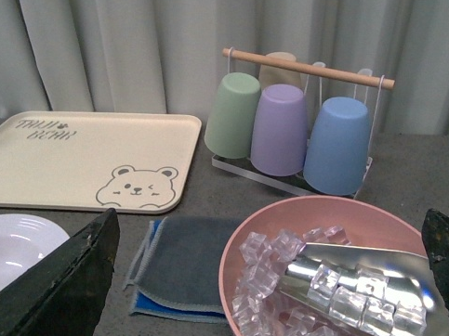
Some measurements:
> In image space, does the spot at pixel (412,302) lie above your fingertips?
No.
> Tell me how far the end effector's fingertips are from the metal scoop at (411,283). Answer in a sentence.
Distance from the claw tips to the metal scoop at (411,283) is estimated at 26.0 centimetres.
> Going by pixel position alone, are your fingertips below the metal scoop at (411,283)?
No.
